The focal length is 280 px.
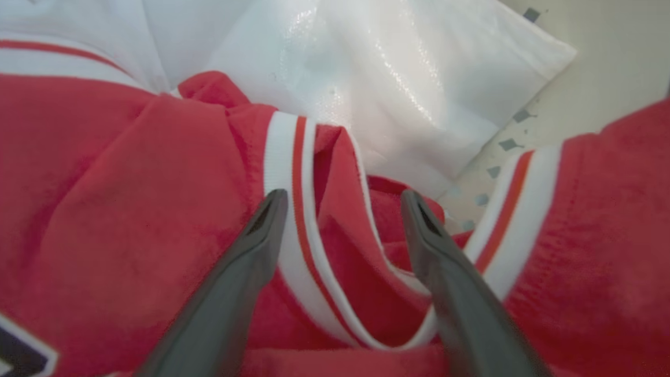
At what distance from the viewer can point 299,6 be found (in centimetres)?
11.9

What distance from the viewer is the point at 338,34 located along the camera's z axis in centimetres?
11.9

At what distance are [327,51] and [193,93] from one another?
0.198 feet

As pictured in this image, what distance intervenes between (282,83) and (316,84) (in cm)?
1.6

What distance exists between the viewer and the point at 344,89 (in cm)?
12.7

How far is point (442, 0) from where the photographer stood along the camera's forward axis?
0.359 feet

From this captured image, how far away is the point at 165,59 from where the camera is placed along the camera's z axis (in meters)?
0.12

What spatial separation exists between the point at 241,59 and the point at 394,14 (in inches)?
2.76

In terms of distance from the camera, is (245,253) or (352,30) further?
(352,30)

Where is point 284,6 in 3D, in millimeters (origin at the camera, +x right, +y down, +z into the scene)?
(-22, -80, 120)

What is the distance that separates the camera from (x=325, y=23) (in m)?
0.12

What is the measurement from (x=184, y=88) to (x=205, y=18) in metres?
0.03

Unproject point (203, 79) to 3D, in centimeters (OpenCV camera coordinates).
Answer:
(-5.6, -4.7, 12.0)

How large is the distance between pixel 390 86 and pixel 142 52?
0.340 feet

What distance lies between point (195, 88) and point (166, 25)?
0.03 m

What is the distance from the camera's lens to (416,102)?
0.12 m

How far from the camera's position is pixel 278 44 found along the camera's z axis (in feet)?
0.41

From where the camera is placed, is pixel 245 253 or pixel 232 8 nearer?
pixel 245 253

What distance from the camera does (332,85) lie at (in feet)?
0.42

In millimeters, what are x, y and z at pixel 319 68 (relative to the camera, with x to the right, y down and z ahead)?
(-7, -54, 126)

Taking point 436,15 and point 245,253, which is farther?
point 436,15
